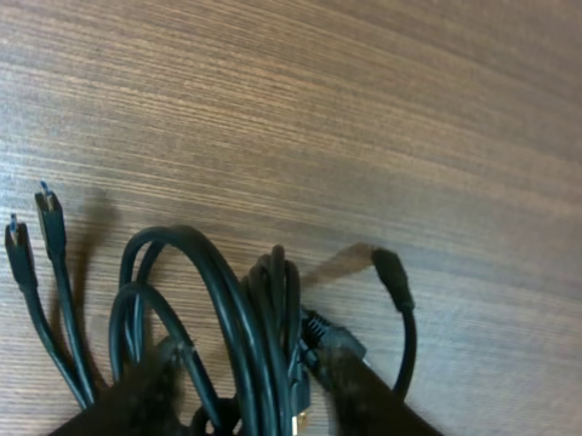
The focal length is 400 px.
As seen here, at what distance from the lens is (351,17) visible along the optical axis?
9.07 inches

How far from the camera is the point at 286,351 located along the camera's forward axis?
0.138 metres

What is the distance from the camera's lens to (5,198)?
6.74 inches

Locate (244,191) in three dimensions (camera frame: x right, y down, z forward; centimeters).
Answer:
(-2.5, -1.4, 20.9)

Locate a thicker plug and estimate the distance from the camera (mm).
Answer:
(392, 273), 233 mm

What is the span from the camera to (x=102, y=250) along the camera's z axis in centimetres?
18.5

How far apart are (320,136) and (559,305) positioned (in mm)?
204

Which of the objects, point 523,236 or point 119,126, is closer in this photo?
point 119,126

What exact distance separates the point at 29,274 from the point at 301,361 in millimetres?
141

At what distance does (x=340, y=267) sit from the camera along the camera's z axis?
0.743 ft

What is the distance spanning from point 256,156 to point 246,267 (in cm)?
5.9

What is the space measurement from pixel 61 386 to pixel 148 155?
0.392 feet

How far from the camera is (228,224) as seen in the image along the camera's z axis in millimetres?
206

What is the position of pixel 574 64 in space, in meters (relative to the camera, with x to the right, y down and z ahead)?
(0.195, -0.106, 0.286)

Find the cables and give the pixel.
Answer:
(233, 302)

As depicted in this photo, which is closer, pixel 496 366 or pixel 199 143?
pixel 199 143

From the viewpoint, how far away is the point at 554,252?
0.914ft

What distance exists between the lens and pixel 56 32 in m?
0.179

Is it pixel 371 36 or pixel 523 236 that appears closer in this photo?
pixel 371 36
